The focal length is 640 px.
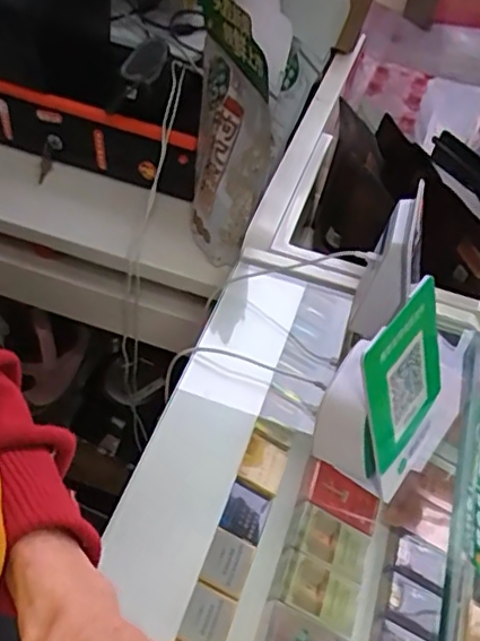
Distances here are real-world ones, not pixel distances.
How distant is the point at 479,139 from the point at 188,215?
2.412 ft

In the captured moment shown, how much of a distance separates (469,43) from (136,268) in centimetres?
77.4

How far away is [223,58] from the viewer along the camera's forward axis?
2.212ft

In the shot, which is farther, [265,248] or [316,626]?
[265,248]

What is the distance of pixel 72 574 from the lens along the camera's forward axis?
0.973 feet

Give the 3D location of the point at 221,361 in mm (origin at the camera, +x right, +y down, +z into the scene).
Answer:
(-17, 39, 609)

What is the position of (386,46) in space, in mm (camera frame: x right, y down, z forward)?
(269, -500, 1199)

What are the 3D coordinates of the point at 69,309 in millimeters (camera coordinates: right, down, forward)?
(-234, -15, 878)

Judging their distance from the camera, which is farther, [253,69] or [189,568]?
[253,69]

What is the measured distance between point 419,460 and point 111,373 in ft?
2.199

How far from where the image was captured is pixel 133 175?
83.5cm

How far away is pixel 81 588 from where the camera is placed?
0.949ft

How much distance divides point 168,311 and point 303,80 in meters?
0.317

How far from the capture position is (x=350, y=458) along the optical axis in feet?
1.666

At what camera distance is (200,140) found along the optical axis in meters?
0.776

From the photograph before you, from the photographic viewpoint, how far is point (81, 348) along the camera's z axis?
49.91 inches

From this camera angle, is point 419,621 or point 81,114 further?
point 81,114

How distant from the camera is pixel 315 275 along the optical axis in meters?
0.687

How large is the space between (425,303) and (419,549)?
1.119ft

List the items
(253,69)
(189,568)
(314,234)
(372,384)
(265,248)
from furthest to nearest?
(314,234) → (265,248) → (253,69) → (189,568) → (372,384)

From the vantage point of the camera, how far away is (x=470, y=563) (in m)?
0.531

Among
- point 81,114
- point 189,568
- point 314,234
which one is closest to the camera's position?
point 189,568

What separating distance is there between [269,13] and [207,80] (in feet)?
0.346
